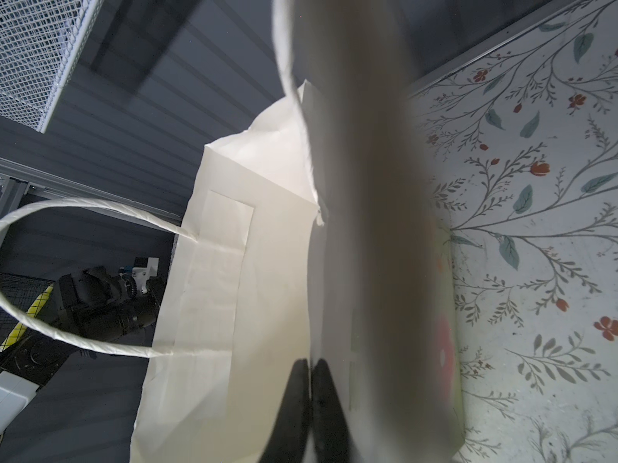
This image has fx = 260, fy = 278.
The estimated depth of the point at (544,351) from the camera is 24.2 cm.
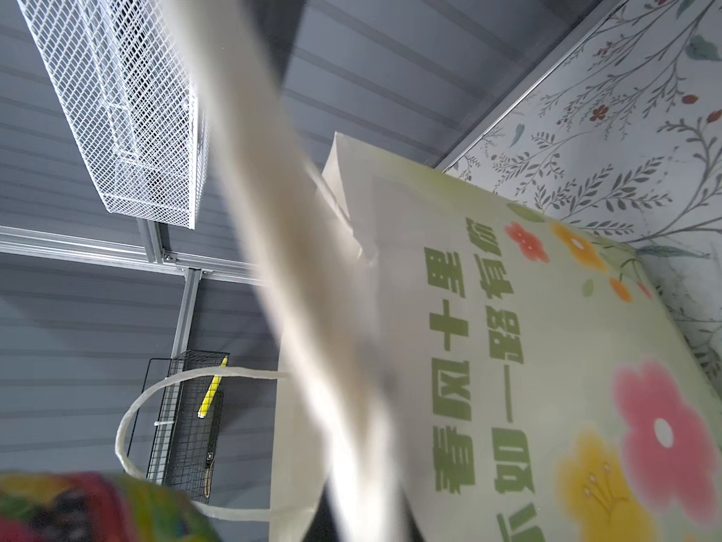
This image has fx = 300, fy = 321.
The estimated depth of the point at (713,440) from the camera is 16.4 cm.
